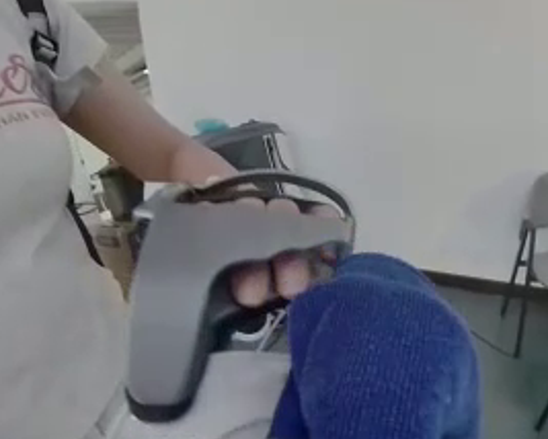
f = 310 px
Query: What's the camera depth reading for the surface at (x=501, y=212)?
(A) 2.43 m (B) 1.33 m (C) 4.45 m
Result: (B) 1.33 m
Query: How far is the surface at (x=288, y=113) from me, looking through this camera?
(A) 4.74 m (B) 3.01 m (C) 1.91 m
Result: (C) 1.91 m
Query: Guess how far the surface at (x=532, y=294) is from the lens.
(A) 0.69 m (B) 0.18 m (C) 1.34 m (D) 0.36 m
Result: (C) 1.34 m
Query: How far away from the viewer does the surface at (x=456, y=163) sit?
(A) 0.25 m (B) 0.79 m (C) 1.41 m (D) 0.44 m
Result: (C) 1.41 m
